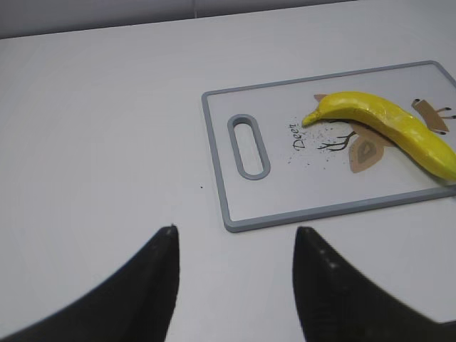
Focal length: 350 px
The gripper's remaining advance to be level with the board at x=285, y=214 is twenty-three centimetres.
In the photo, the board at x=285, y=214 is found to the right of the gripper.
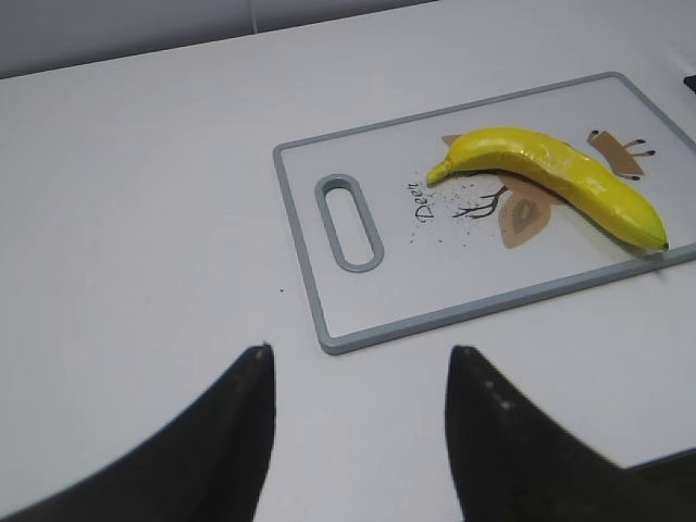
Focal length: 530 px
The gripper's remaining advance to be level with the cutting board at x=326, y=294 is twenty-six centimetres.
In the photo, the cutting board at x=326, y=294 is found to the left of the gripper.
